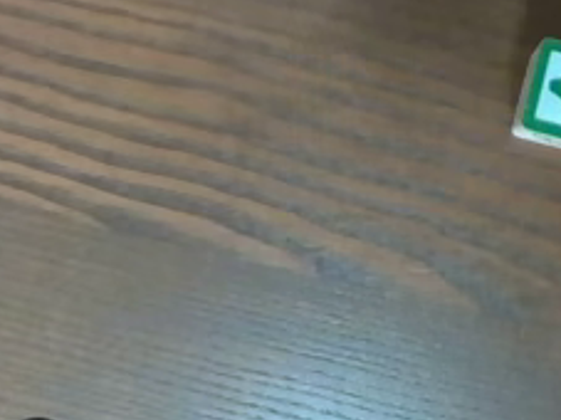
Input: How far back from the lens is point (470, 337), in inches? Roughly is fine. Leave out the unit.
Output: 11
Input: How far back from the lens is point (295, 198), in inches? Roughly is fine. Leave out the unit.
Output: 11
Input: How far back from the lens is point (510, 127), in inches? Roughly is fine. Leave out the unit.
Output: 11
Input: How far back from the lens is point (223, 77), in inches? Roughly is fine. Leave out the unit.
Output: 12
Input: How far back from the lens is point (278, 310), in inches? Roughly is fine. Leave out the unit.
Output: 11
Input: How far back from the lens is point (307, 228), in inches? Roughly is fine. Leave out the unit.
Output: 11
